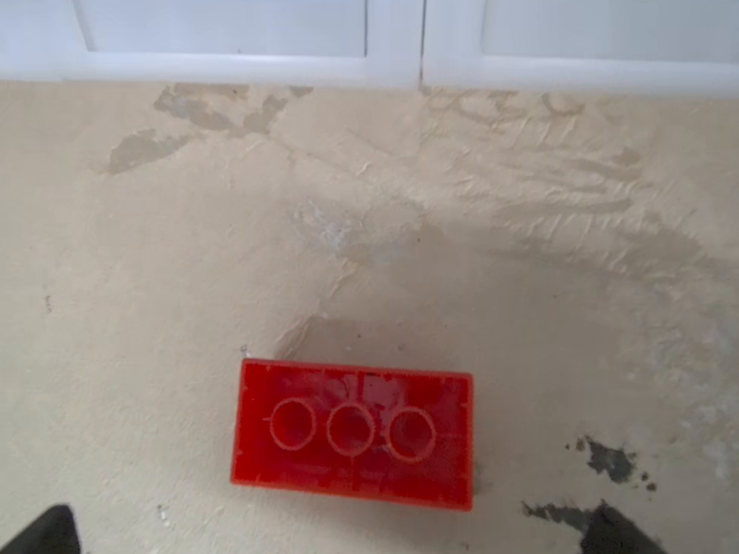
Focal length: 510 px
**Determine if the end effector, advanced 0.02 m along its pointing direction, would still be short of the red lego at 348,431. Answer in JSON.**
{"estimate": true}

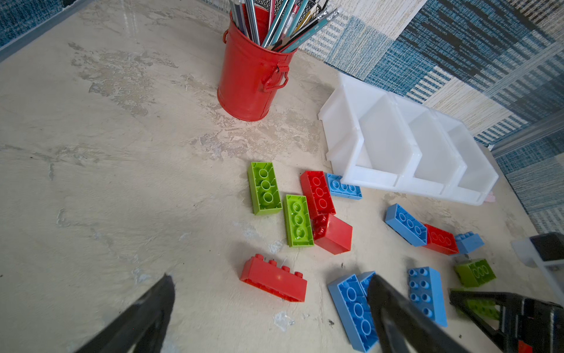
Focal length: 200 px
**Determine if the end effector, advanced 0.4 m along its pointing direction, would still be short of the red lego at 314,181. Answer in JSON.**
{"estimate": false}

